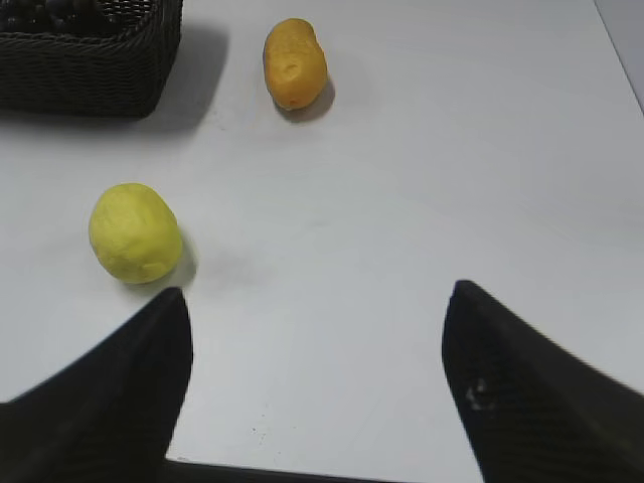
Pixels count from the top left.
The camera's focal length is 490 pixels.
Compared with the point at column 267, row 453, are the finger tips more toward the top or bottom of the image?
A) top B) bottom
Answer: A
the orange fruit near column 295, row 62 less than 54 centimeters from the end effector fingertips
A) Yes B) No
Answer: A
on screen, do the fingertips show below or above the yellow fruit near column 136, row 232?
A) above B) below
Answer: B
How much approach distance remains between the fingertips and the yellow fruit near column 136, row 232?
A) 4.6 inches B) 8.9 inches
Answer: B
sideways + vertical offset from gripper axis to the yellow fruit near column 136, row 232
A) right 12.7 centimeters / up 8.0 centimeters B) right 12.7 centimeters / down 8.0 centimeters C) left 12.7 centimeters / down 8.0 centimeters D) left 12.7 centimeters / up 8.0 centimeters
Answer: C
